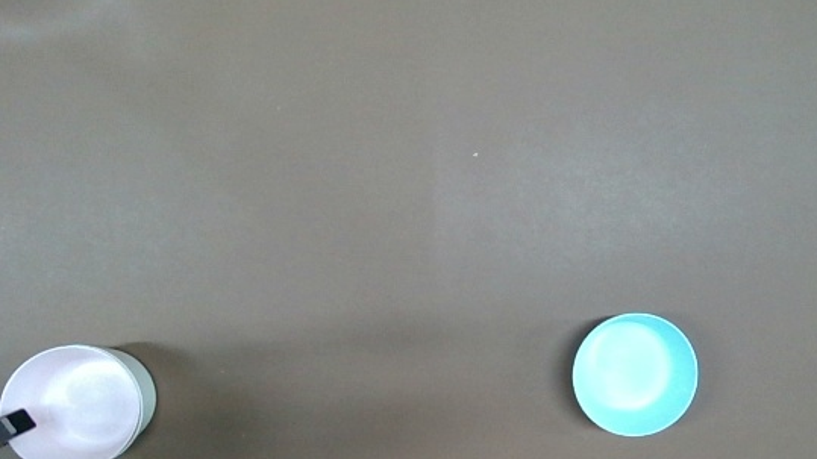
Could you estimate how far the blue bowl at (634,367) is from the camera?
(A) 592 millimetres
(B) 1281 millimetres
A
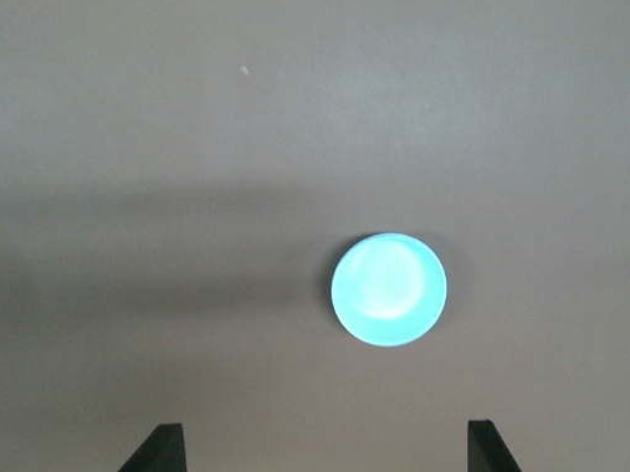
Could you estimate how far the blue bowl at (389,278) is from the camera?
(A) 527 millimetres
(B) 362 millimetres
A
